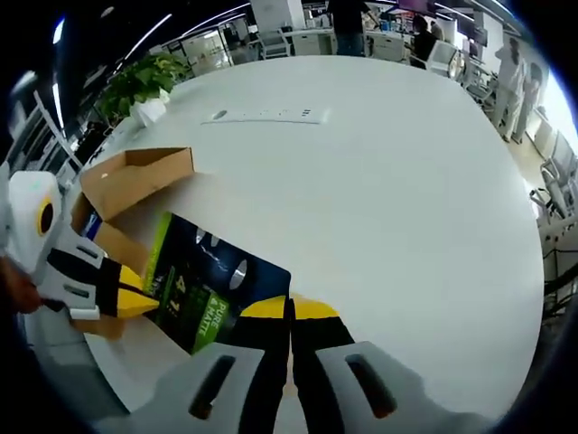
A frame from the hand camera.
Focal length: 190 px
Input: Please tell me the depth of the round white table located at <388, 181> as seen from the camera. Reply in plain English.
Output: The round white table located at <388, 181> lies at roughly 0.200 metres from the camera.
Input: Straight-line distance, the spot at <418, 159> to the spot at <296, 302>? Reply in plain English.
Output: From the spot at <418, 159> to the spot at <296, 302> it is 0.240 metres.
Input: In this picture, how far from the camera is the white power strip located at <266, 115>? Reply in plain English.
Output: Measured from the camera, the white power strip located at <266, 115> is 0.334 metres away.
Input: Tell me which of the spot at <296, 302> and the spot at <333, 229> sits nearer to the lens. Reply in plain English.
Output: The nearer to the camera, of the spot at <296, 302> and the spot at <333, 229>, is the spot at <296, 302>.
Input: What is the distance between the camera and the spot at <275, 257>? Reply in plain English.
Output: The estimated depth of the spot at <275, 257> from the camera is 0.178 metres.
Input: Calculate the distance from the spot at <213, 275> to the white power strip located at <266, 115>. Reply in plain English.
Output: The Euclidean distance from the spot at <213, 275> to the white power strip located at <266, 115> measures 0.312 metres.
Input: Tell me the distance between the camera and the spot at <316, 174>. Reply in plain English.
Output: From where the picture was taken, the spot at <316, 174> is about 0.225 metres away.
